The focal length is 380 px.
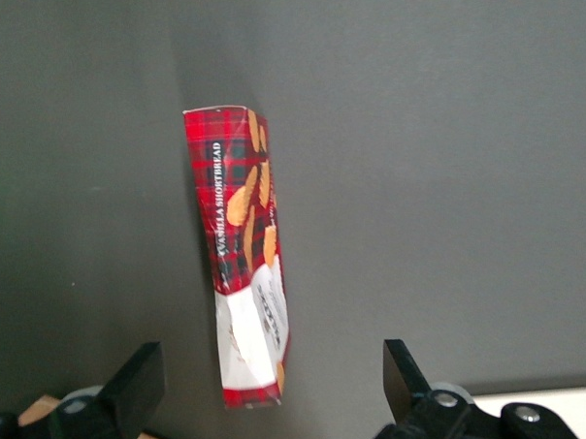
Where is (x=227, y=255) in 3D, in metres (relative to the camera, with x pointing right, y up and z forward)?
(-0.042, -0.023, 0.241)

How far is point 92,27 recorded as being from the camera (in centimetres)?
32.8

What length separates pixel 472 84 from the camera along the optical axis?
12.85 inches

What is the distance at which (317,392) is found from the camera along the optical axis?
37.2 centimetres

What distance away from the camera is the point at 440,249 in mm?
348

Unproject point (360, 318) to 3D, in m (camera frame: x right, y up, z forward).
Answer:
(0.065, -0.095, 0.360)

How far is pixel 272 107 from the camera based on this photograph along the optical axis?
1.096 ft

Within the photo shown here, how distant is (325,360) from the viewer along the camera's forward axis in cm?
36.7

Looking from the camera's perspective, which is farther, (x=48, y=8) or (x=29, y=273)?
(x=29, y=273)

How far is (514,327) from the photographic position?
1.170ft

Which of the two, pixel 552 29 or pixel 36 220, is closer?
pixel 552 29

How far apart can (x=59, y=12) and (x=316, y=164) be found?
0.257 meters

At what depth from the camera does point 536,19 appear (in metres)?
0.317

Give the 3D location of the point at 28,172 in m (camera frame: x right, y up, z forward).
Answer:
(-0.243, 0.043, 0.348)

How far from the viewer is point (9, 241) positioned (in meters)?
0.358

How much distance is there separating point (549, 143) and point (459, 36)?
125mm

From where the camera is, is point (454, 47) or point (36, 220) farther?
point (36, 220)

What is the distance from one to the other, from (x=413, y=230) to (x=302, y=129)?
13.8 centimetres

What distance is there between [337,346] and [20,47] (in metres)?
0.394

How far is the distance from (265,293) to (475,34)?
0.283m

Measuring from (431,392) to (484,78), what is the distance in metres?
0.306
